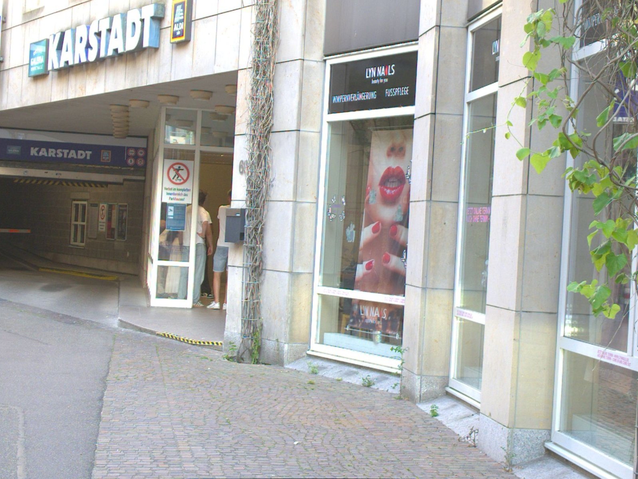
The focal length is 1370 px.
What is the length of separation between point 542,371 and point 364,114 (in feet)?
18.5

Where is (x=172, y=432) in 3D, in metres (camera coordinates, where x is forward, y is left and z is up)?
(9.82, 1.06, -1.38)

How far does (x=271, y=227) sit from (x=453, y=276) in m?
3.62

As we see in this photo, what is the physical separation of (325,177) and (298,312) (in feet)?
4.74

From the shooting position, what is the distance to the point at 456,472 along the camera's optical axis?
8658 millimetres

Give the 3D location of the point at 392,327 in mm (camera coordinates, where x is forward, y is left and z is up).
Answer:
(13472, -722, -862)

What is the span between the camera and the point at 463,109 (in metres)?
11.7

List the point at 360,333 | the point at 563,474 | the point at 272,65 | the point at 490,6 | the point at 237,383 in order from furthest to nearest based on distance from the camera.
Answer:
1. the point at 360,333
2. the point at 272,65
3. the point at 237,383
4. the point at 490,6
5. the point at 563,474

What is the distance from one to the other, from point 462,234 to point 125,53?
27.9 ft

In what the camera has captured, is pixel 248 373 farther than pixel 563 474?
Yes

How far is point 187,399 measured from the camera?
11.5 metres

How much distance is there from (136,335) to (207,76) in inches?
136

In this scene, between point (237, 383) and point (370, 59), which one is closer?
point (237, 383)

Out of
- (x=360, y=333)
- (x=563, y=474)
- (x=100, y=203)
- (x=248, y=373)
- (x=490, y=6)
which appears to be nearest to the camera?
(x=563, y=474)

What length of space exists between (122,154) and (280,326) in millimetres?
14705

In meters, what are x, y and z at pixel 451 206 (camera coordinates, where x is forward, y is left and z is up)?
(11.70, -1.14, 0.28)

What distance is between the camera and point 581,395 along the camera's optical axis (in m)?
8.79

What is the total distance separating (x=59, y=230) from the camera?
37.3 meters

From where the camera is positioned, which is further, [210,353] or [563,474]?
[210,353]

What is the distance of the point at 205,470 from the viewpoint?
8.36 meters

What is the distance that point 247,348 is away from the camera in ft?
50.3

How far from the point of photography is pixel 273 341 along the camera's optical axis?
14839 millimetres

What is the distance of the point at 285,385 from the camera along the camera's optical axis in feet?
42.1
